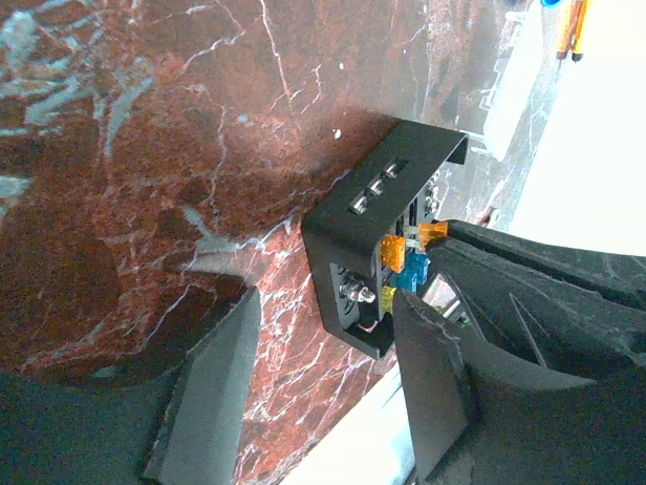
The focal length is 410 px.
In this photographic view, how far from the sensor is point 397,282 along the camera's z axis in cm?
19.6

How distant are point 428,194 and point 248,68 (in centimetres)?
10.5

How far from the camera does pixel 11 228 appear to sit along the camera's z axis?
0.258 ft

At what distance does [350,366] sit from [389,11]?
20.4 cm

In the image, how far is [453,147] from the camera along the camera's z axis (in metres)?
0.174

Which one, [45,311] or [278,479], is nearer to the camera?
[45,311]

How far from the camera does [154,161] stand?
0.324 ft

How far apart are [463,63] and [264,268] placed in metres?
0.177

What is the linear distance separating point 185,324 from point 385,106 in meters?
0.124

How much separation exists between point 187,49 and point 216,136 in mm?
23

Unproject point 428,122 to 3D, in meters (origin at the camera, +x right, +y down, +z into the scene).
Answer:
(0.059, -0.067, 0.227)

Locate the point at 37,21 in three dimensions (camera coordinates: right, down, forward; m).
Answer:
(-0.049, -0.038, 0.071)

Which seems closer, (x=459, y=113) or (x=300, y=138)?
(x=300, y=138)

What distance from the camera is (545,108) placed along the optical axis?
1.758ft

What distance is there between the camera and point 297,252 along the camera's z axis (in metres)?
0.166

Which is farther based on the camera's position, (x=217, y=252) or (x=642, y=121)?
(x=642, y=121)

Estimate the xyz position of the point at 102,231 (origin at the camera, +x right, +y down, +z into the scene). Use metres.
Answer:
(-0.051, -0.003, 0.094)

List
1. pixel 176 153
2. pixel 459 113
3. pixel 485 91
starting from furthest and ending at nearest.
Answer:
pixel 485 91, pixel 459 113, pixel 176 153

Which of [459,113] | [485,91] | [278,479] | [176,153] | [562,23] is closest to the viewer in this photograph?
[176,153]

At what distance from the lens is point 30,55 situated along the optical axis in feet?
0.235

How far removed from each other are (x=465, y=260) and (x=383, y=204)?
0.041 meters

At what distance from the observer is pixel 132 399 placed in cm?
6.1

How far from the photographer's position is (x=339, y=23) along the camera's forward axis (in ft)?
0.444
